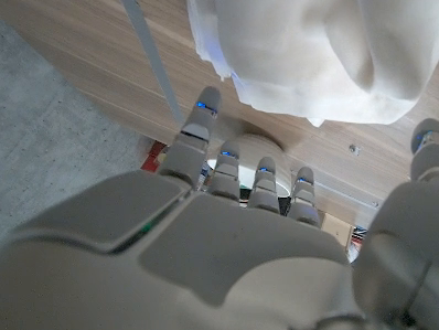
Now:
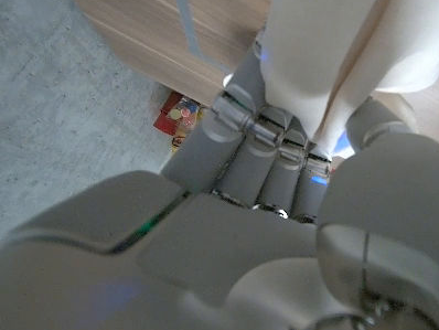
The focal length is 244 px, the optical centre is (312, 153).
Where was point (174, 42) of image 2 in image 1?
[161, 114]
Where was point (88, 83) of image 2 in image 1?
[77, 143]
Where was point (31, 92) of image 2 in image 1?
[22, 164]
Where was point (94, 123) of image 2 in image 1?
[82, 177]
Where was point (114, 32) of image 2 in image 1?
[103, 101]
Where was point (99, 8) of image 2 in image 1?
[90, 86]
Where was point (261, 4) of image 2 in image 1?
[238, 104]
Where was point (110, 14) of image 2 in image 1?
[101, 91]
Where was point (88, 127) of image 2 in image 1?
[76, 182]
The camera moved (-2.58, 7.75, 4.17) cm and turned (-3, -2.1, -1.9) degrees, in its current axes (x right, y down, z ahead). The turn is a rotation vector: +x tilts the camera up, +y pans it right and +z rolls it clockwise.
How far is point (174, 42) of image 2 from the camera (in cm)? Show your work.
In image 1: (161, 114)
Lens distortion: small, but non-square pixels can throw off triangulation
Depth by eye: about 42.8 cm
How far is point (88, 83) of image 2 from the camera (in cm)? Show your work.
In image 1: (77, 143)
Lens distortion: small, but non-square pixels can throw off triangulation
Depth by eye: about 55.6 cm
